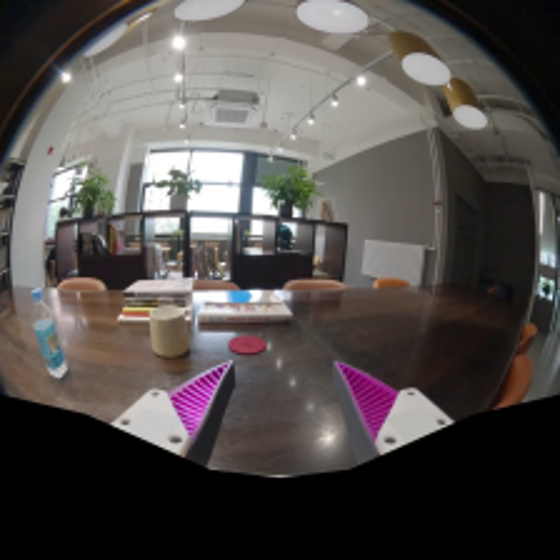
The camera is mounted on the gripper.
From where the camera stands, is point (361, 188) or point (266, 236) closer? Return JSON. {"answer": "point (266, 236)"}
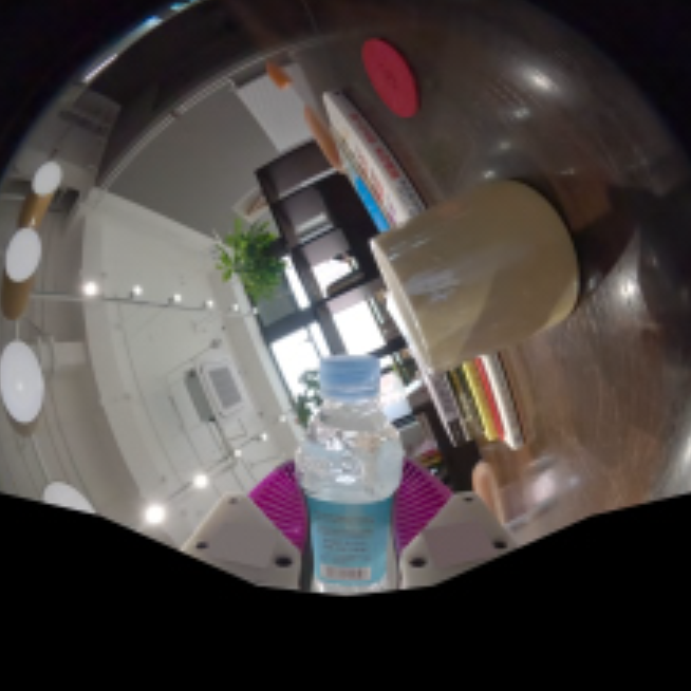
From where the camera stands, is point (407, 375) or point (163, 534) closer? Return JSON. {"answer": "point (163, 534)"}
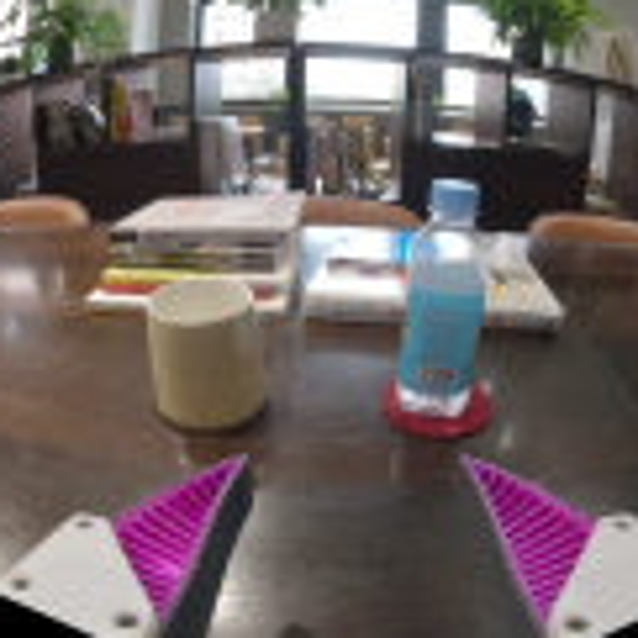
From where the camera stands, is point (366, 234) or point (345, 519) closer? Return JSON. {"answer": "point (345, 519)"}
